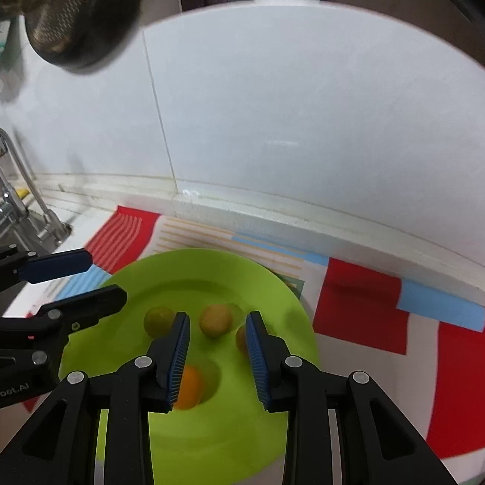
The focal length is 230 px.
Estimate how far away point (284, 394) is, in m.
0.065
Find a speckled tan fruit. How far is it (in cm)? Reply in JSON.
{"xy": [217, 317], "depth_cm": 17.8}
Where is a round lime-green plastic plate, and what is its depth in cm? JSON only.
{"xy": [223, 440], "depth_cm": 12.3}
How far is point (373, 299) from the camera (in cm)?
18.1
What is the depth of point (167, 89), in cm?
17.2
